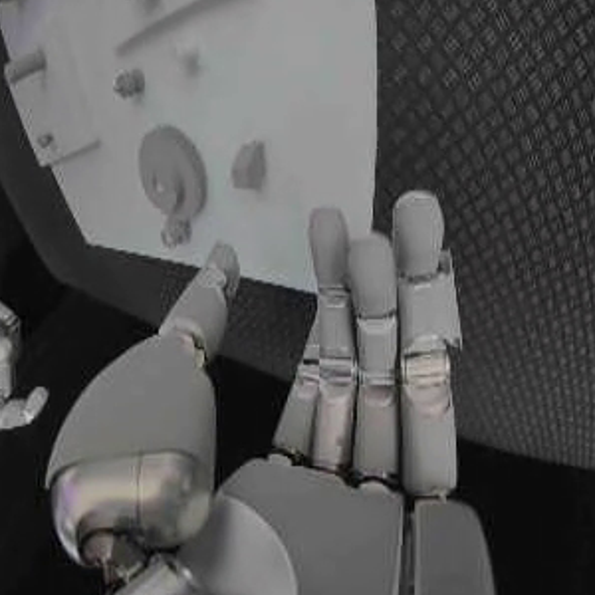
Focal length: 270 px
Question: Is it the surface at (300, 250) or the surface at (455, 114) that's closer to the camera?
A. the surface at (455, 114)
B. the surface at (300, 250)
Answer: A. the surface at (455, 114)

Question: Seen from the camera, which is farther off, the surface at (100, 50) or the surface at (129, 235)?
A. the surface at (129, 235)
B. the surface at (100, 50)
Answer: A. the surface at (129, 235)

Question: What's the z-distance of the surface at (127, 135) from the camera?
A. 6.2 centimetres
B. 17.4 centimetres
C. 10.4 centimetres
D. 3.7 centimetres
Answer: B. 17.4 centimetres

Question: is the surface at (356, 195) behind the surface at (203, 195) depth-wise
A. No
B. Yes
Answer: A. No

